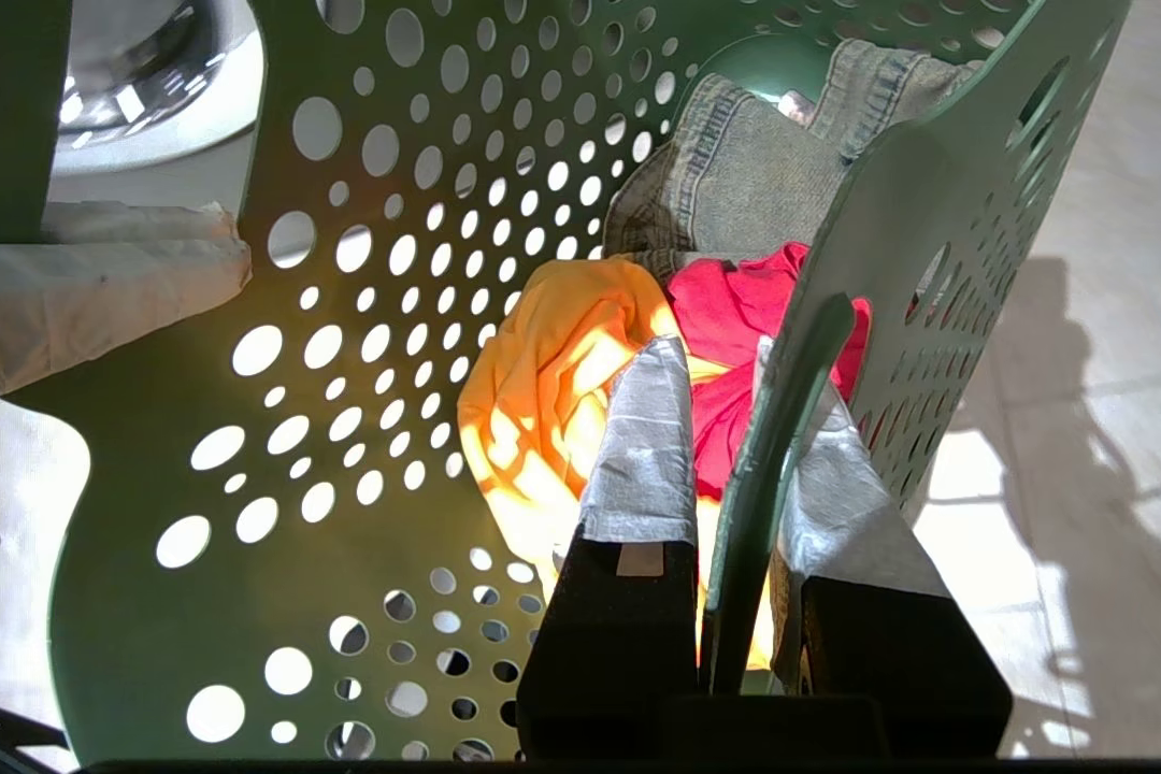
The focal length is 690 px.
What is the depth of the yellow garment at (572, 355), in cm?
34.5
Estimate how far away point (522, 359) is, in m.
0.314
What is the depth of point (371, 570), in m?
0.259
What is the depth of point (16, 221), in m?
0.158
